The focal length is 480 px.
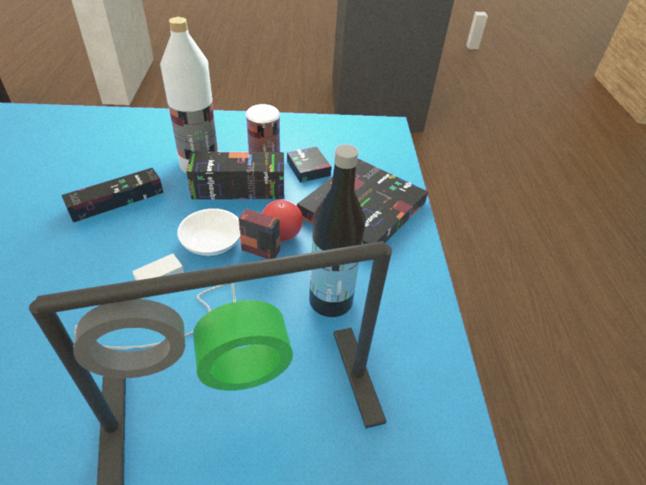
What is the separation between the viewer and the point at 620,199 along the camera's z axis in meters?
2.275

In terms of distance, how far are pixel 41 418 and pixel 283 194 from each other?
57.1 centimetres

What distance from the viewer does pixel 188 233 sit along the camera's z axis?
89.5 centimetres

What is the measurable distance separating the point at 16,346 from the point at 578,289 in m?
1.847

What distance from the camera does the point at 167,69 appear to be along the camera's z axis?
0.880m

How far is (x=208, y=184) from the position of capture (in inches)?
37.75

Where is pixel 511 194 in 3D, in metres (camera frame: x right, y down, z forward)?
(0.890, -0.229, 2.257)

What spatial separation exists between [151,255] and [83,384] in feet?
1.183

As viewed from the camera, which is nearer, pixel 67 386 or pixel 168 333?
pixel 168 333

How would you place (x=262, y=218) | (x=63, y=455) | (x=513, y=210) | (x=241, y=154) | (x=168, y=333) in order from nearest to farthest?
1. (x=168, y=333)
2. (x=63, y=455)
3. (x=262, y=218)
4. (x=241, y=154)
5. (x=513, y=210)

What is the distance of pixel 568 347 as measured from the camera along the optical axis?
5.428 ft

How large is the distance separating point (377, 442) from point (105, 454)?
354mm

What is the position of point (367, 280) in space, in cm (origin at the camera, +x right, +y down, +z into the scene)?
(7.9, 6.7, 85.2)

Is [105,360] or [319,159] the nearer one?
[105,360]

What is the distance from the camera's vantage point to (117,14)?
2.436m

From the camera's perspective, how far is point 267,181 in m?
0.963

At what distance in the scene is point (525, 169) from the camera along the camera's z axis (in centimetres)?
241.0
